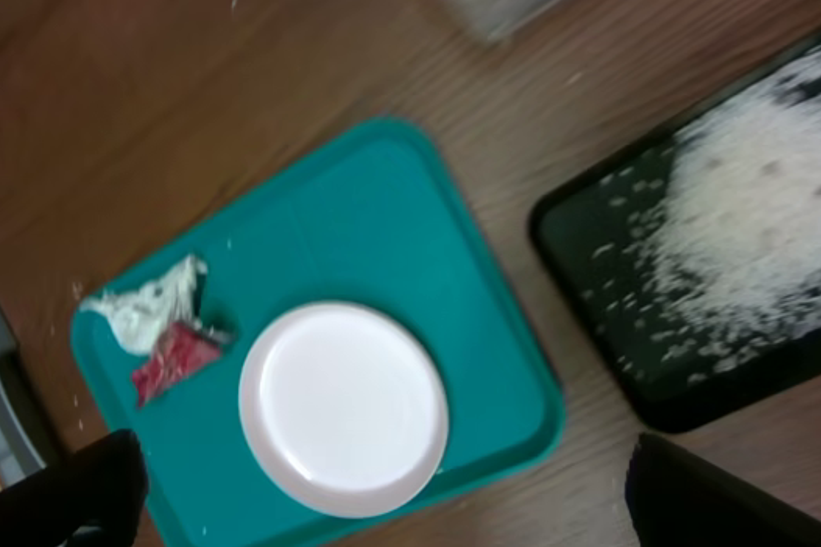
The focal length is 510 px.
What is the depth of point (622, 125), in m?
0.370
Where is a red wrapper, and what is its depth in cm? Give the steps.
Pixel: (186, 351)
Endpoints: (157, 343), (180, 379)
Size in pixels = sqrt((180 - 157)^2 + (379 - 343)^2) = 43 px
True size: about 4.0 cm
Depth = focal length * true size / size in pixels = 510 * 4.0 / 43 = 47.4 cm
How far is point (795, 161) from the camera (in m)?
0.339
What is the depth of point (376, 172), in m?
0.421
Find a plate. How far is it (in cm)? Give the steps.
Pixel: (345, 418)
Endpoints: (344, 303), (344, 516)
Size in pixels = 516 - 303 = 213 px
True size: about 19.3 cm
Depth = focal length * true size / size in pixels = 510 * 19.3 / 213 = 46.2 cm
